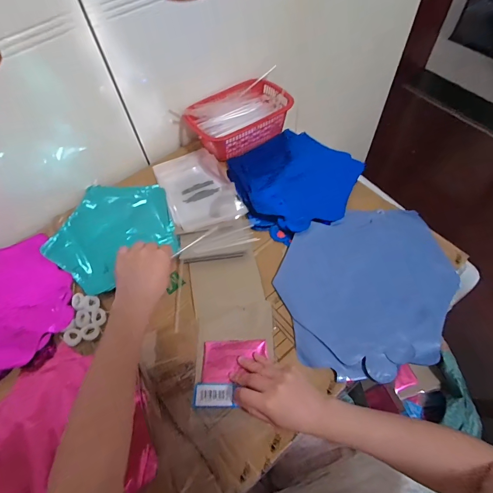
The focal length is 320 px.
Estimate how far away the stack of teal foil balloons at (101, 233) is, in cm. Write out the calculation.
Opposite edges: (46, 258), (162, 187)
True size ≈ 25.2 cm
Apparent size = √((162 - 46)² + (258 - 187)²) = 136 px
Distance from the camera = focal length · true size / apparent size = 320 · 25.2 / 136 = 59.3 cm
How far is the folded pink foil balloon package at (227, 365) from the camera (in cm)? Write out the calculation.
Opposite edges: (202, 356), (267, 356)
True size ≈ 9.3 cm
Apparent size = 267 - 202 = 65 px
Distance from the camera = focal length · true size / apparent size = 320 · 9.3 / 65 = 45.8 cm
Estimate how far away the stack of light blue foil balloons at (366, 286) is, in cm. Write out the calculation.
Opposite edges: (273, 284), (459, 284)
True size ≈ 30.4 cm
Apparent size = 459 - 273 = 186 px
Distance from the camera = focal length · true size / apparent size = 320 · 30.4 / 186 = 52.3 cm
